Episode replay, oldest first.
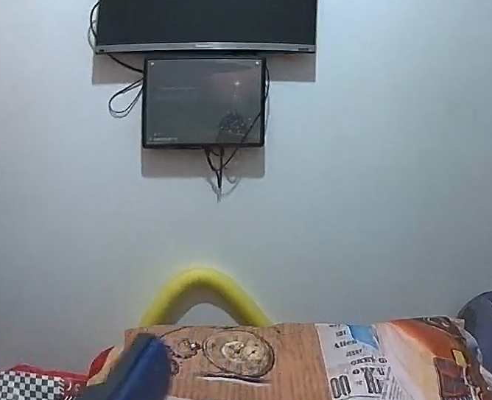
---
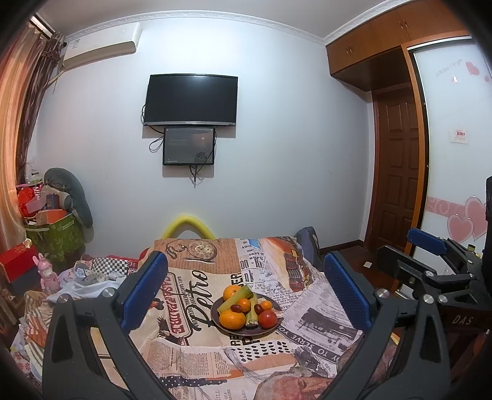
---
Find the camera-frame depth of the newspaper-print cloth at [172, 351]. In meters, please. About 0.29 m.
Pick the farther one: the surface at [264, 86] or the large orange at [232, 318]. That would be the surface at [264, 86].
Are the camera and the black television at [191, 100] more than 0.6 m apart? yes
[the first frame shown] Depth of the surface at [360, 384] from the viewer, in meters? I'd estimate 0.68 m.
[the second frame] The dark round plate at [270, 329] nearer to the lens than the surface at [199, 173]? yes
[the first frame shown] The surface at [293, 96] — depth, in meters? Roughly 1.50 m from the viewpoint.
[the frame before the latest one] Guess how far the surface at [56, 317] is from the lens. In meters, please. Close to 1.52 m.
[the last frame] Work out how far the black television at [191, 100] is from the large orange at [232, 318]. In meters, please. Straight line: 1.42 m.
